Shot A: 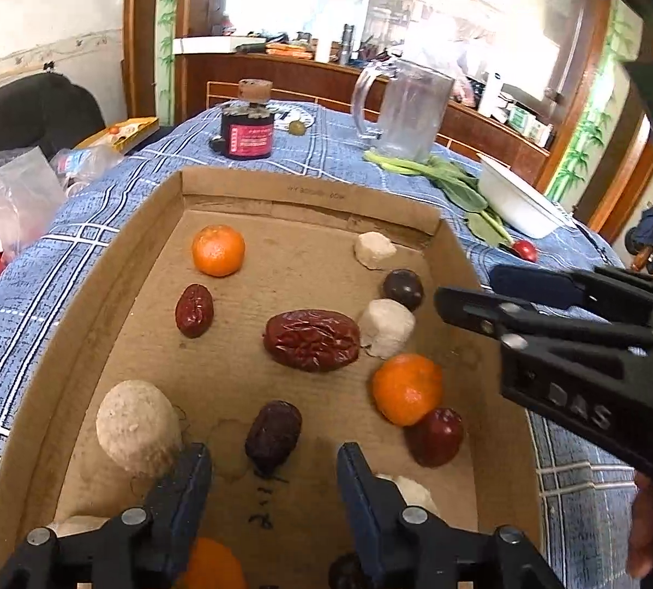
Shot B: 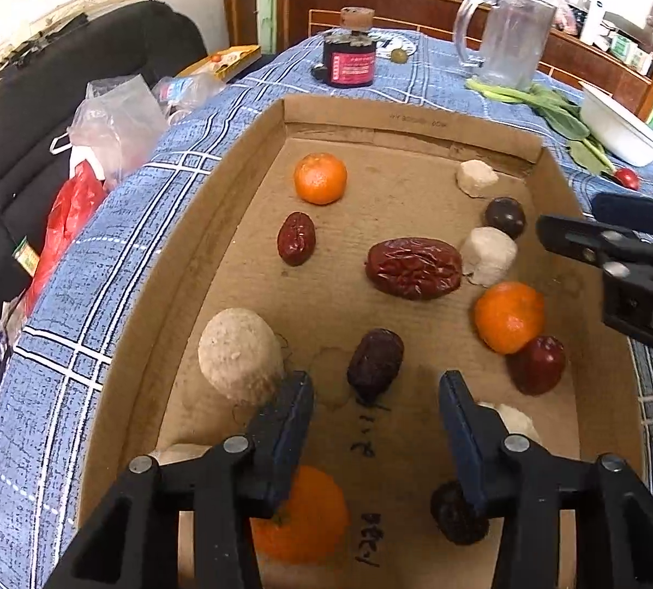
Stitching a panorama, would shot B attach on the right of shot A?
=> No
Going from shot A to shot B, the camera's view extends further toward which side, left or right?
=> Left
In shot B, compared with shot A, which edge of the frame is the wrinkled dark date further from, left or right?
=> Left
